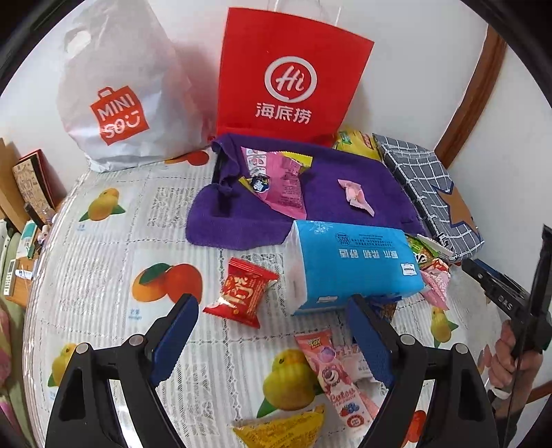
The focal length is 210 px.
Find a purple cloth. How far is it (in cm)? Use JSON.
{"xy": [236, 221], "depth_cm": 22.6}
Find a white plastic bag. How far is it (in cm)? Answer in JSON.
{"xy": [125, 106], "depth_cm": 21.0}
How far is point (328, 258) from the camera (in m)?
0.19
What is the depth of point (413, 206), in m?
0.32
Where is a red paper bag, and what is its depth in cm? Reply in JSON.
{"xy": [292, 72], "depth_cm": 25.4}
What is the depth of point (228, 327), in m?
0.20
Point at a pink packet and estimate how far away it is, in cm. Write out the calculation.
Location: (275, 182)
Endpoints: (250, 185), (299, 180)
Size in pixels = sqrt((299 - 250)^2 + (185 - 180)^2) = 49 px
Real size: about 6.6 cm
Distance from the camera = focal length * real size / size in pixels = 210 * 6.6 / 49 = 28.3 cm
